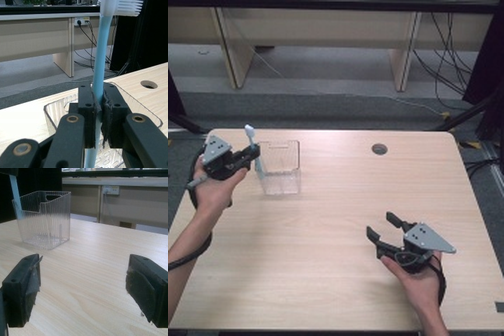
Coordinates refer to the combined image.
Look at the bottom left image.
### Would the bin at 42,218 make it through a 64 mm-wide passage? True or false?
false

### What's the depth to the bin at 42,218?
323 mm

